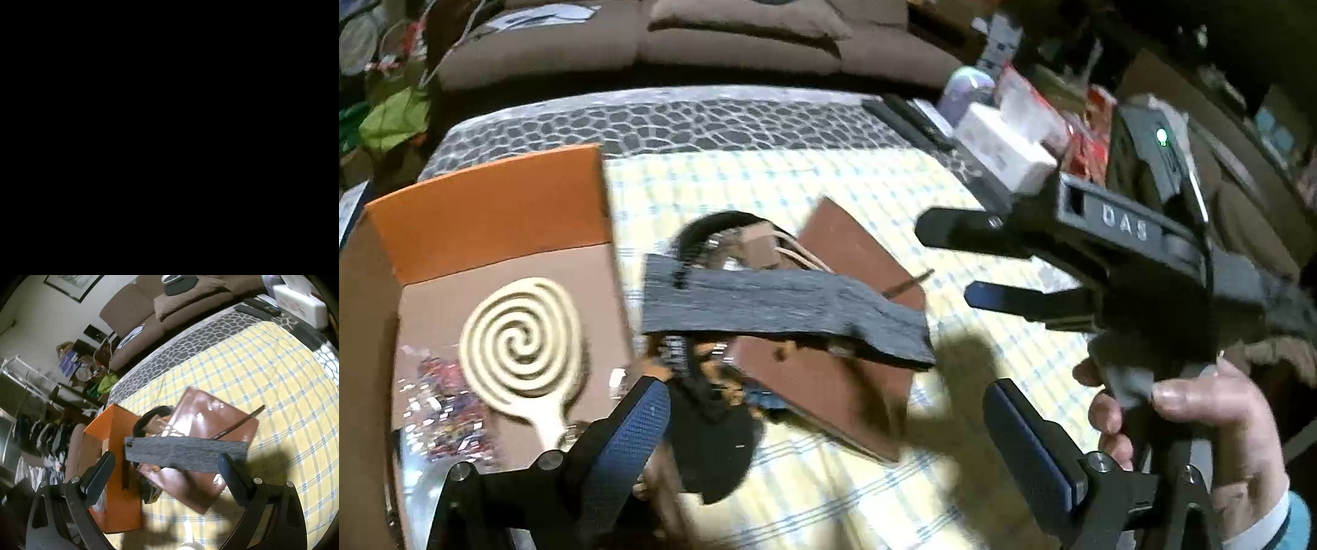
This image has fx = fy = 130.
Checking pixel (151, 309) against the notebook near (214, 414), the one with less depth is the notebook near (214, 414).
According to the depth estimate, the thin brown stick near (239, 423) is 17.8 cm from the camera.
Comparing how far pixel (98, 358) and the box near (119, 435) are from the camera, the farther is pixel (98, 358).
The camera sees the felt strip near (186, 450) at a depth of 17.9 cm.
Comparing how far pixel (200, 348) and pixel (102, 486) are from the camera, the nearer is pixel (102, 486).
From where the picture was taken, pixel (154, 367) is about 45.6 cm away.
